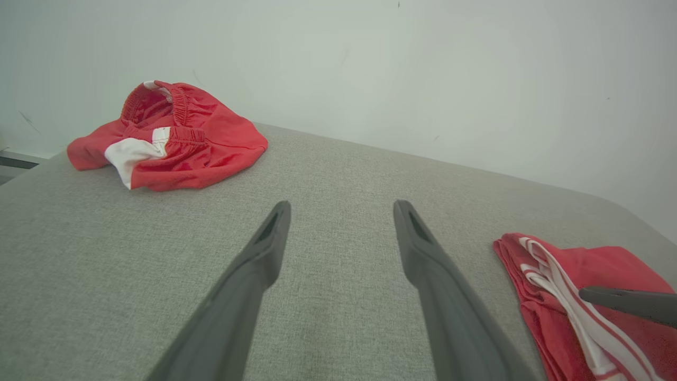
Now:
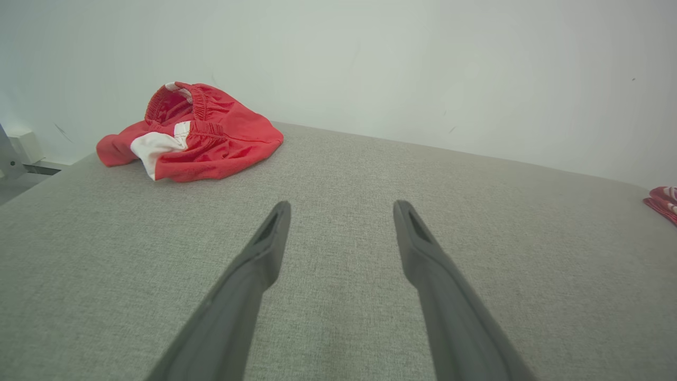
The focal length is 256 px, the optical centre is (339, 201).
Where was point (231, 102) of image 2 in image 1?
[214, 104]
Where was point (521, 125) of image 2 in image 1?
[501, 137]
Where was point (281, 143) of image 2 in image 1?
[265, 149]
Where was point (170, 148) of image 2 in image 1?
[148, 155]
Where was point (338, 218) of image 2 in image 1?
[322, 234]
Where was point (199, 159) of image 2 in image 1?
[178, 167]
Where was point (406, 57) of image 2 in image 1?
[394, 65]
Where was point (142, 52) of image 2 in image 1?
[119, 41]
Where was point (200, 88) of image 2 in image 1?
[181, 88]
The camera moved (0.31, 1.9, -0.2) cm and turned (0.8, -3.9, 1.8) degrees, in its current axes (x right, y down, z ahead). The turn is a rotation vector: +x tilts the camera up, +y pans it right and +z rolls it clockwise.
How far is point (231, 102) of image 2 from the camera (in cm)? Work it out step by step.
In image 1: (214, 104)
Lens distortion: small
Corrected for the turn = (214, 104) rotated by (-0.8, 3.9, -1.8) degrees = (233, 114)
Shift in y = 114 - 102 = 12 px
Pixels from centre = 114 - 201 = -87 px
Depth = (focal length * move down - pixels from centre * move ahead) / shift = (256 * 1.9 - (-87) * (-0.2)) / 12 = (486.4 - 17.4) / 12 = 469 / 12 = 39.1 cm
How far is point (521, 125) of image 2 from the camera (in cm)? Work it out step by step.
In image 1: (501, 137)
Lens distortion: small
Corrected for the turn = (501, 137) rotated by (-0.8, 3.9, -1.8) degrees = (524, 132)
Shift in y = 132 - 125 = 7 px, too small to triangulate
Depth: about 61.8 cm
